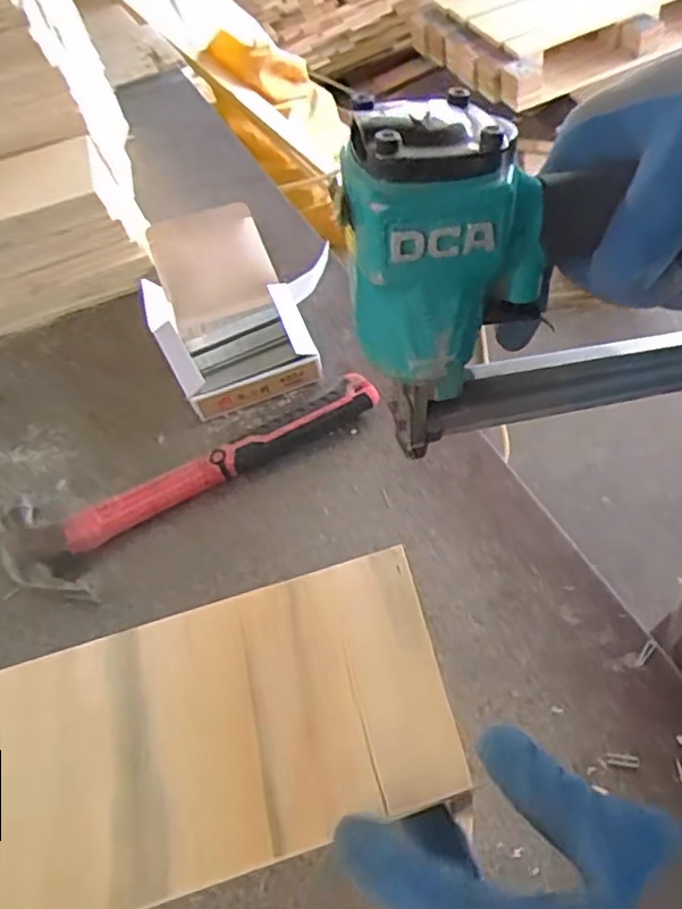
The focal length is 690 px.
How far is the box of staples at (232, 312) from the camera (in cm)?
72.7
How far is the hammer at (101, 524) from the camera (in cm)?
61.3
